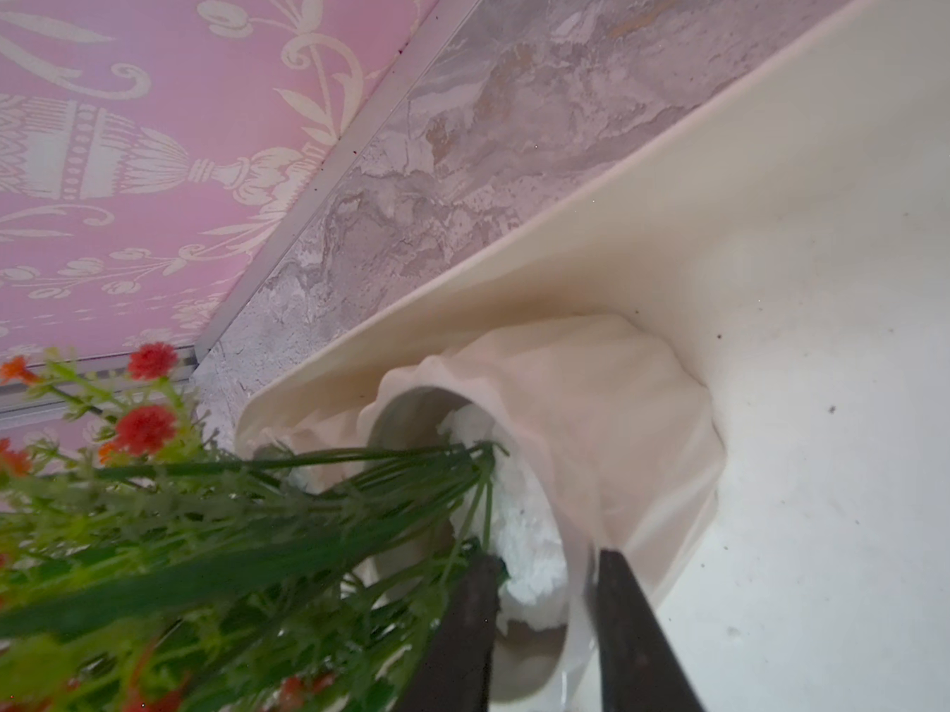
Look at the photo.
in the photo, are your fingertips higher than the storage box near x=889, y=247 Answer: No.
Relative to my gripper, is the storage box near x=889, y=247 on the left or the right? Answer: Right.
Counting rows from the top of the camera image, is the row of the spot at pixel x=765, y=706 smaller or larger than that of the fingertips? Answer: Larger.
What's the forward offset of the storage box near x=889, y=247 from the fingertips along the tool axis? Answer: 56 mm.
